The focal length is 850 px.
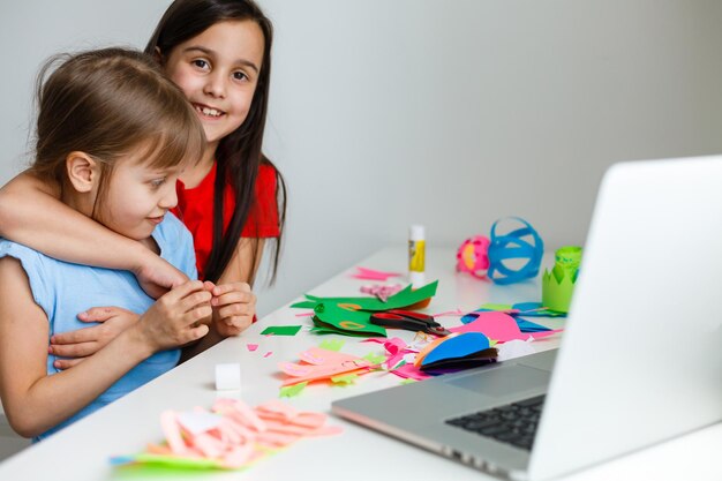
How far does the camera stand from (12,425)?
3.51ft

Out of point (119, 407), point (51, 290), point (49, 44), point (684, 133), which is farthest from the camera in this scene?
point (49, 44)

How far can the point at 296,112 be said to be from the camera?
7.53ft

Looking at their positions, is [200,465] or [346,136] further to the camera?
[346,136]

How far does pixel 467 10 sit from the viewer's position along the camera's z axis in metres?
2.13

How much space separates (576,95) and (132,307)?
4.17 feet

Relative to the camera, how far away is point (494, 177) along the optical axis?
2162 millimetres

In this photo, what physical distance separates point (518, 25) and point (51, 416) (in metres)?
1.49

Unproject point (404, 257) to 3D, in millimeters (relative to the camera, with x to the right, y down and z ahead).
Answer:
(100, 40, 1984)

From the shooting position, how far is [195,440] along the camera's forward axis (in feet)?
2.32

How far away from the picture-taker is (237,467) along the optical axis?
0.67 meters

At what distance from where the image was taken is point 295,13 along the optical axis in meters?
2.25

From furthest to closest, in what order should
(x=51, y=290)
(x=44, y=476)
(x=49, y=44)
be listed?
(x=49, y=44)
(x=51, y=290)
(x=44, y=476)

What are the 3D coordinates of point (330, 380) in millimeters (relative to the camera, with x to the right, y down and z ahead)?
(-34, 154, 943)

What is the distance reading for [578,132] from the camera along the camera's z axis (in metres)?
2.08

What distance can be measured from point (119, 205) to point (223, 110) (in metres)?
0.52

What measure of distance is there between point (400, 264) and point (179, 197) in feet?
1.64

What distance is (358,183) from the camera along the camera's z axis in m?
2.28

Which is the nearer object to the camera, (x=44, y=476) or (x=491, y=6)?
(x=44, y=476)

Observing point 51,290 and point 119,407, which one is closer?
point 119,407

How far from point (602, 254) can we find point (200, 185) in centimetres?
125

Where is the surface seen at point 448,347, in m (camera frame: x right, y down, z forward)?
(0.10, 0.12, 0.98)

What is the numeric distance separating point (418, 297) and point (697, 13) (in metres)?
1.09
